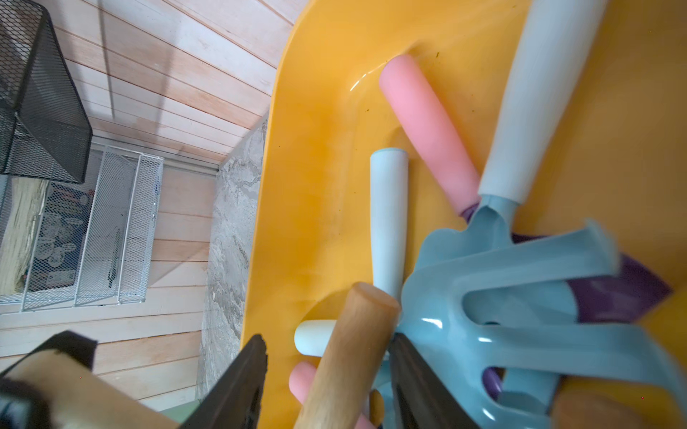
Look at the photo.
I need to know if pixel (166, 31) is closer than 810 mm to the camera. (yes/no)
Yes.
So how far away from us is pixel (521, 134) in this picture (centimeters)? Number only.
9.4
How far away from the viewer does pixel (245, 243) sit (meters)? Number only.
0.447
